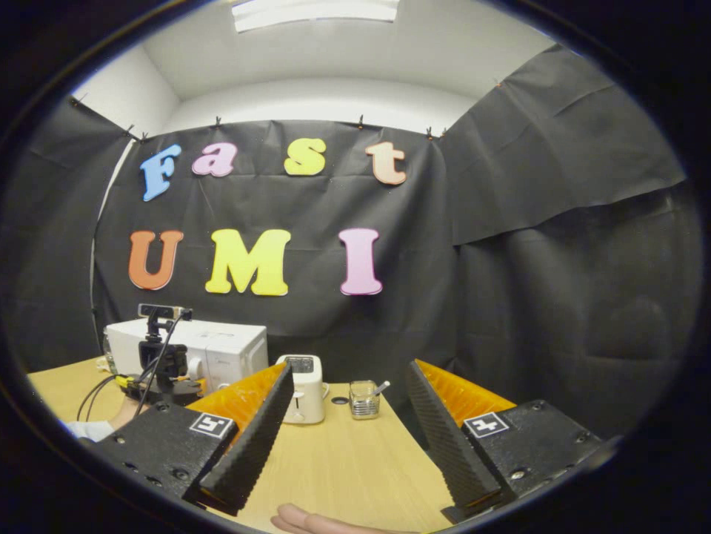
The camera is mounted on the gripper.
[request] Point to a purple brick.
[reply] Purple brick not visible
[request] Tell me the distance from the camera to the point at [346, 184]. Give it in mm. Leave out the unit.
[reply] 1009
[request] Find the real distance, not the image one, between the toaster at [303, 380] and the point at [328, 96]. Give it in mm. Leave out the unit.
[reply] 1697
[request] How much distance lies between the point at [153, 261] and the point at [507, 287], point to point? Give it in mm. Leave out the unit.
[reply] 1396
